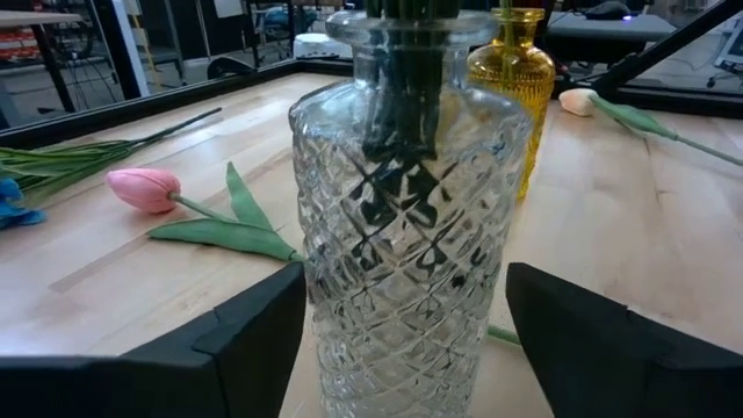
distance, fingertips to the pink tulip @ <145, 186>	8.8 inches
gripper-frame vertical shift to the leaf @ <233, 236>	1.5 inches down
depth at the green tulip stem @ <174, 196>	10.5 inches
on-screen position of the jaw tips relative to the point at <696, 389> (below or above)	above
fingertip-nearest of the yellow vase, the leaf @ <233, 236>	the leaf
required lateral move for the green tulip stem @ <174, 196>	left
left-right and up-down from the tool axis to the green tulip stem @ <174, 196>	6.0 inches left, 1.0 inches down
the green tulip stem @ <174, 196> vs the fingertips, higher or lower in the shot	higher
